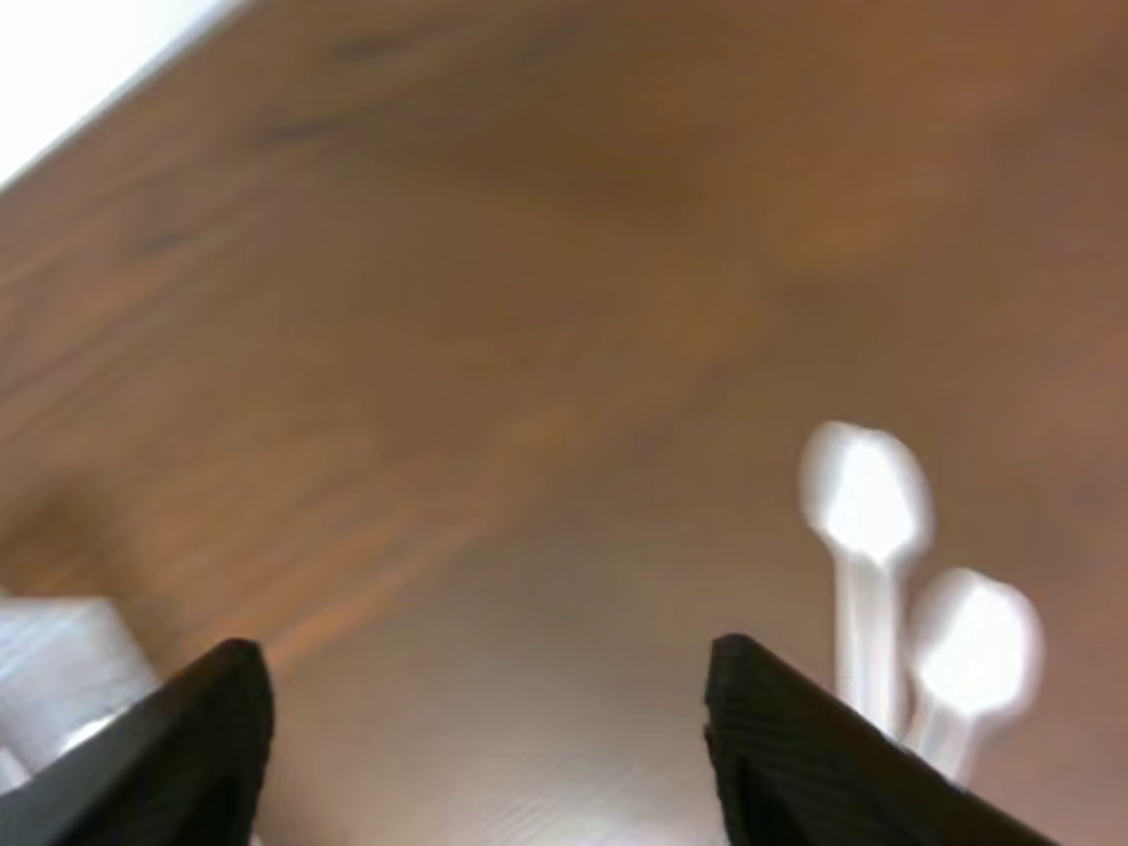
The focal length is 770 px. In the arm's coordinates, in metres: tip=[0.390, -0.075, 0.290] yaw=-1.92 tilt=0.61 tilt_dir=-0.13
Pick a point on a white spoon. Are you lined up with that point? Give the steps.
White spoon: at (865, 497)
Going straight down, the gripper lands at: (567, 583)
Gap right in the image ≈ 0.147 m
Gap up in the image ≈ 0.043 m
Image right, in the arm's axes = (cos(yaw), sin(yaw)) = (cos(-1.92), sin(-1.92)) = (-0.342, -0.940)
Image up, in the arm's axes = (-sin(yaw), cos(yaw)) = (0.940, -0.342)
Move = gap right × image right + gap up × image up = 0.147 × (-0.342, -0.940) + 0.043 × (0.940, -0.342) = (-0.010, -0.153) m
New position = tip + move = (0.390, -0.075) + (-0.010, -0.153) = (0.380, -0.228) m
Distance to move = √((-0.010)² + (-0.153)²) = 0.153 m
Lined up (within 0.02 m)? 0.153 ≥ 0.02, so no
